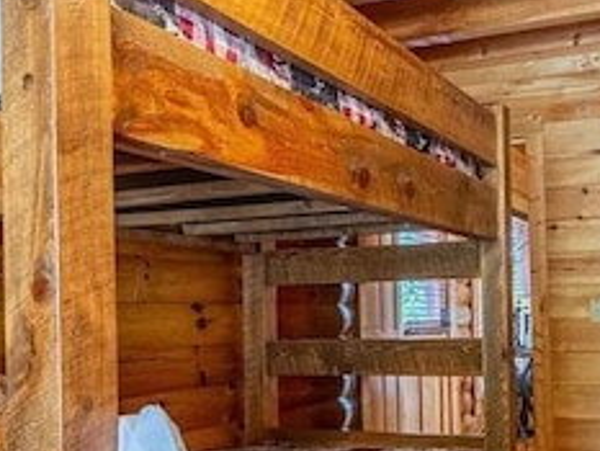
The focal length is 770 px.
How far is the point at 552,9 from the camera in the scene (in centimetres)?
318

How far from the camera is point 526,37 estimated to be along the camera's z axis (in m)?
3.83

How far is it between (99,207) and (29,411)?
0.81 feet

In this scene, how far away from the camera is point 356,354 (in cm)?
286

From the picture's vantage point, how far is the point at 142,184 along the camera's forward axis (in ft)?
7.12

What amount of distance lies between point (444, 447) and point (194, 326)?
1064mm

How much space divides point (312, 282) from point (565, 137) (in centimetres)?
154

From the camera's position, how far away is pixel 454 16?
343 cm

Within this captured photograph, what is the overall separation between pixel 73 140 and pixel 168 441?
0.40m

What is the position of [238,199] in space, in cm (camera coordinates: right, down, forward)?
(-17, -7, 246)

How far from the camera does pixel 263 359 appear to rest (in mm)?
3226

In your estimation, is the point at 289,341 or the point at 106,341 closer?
the point at 106,341

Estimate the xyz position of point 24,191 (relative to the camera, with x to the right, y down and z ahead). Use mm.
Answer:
(-304, -33, 978)

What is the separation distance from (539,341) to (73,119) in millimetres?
3141

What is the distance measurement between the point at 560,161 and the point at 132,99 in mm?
3032

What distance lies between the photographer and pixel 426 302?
19.1 ft

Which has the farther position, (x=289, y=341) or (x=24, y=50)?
(x=289, y=341)

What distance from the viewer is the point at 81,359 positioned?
94 centimetres

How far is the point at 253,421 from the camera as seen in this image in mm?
3202

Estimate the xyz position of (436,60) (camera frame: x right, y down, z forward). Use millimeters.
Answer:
(741, -865, 4126)
